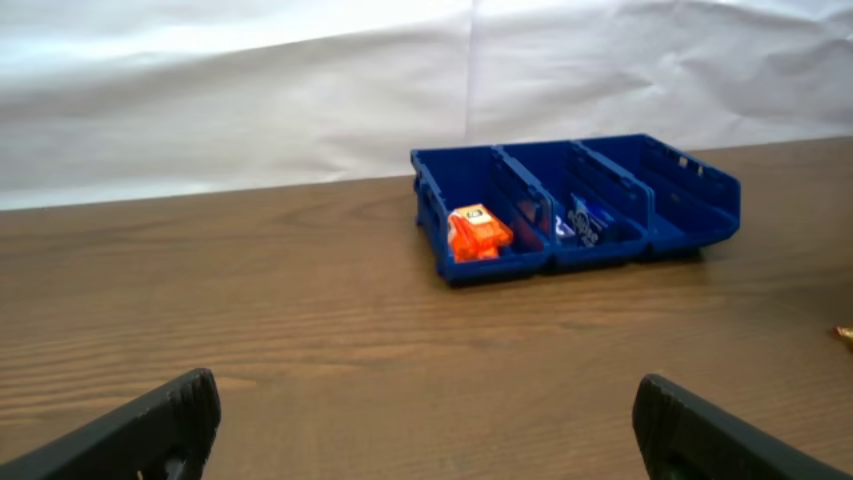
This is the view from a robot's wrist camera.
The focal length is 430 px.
(1) Tell me the gap between the fingertips and the orange candy. I need it in cm. Use a full sentence.
Solution: The gap between the jaw tips and the orange candy is about 32 cm.
